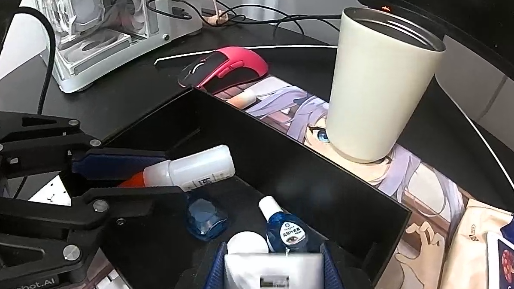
Question: What is the Euclidean distance between the small blue container at (207, 221) and the pink mouse at (228, 66)? Report lengths in millimetres. Leave out the unit.
Answer: 191

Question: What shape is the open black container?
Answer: A rectangular box

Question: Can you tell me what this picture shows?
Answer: A robotic gripper reaches over an open black box holding small bottles, on a dark desk with a pink mouse, a cream tumbler and an anime-style mat.

Question: What's the straight distance from the white cap at (247, 242) over to the cream tumbler at (378, 90)? Report lengths in millimetres. Leave out the unit.
Answer: 143

